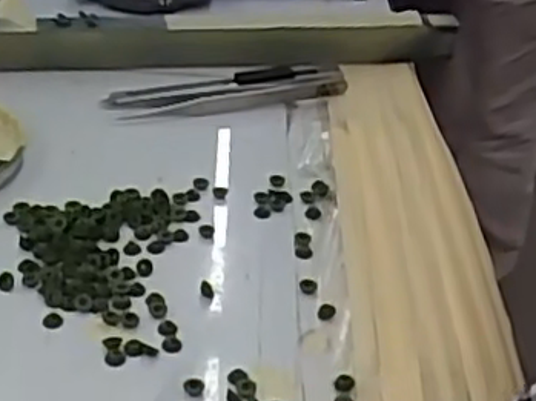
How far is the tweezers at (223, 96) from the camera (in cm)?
50.0
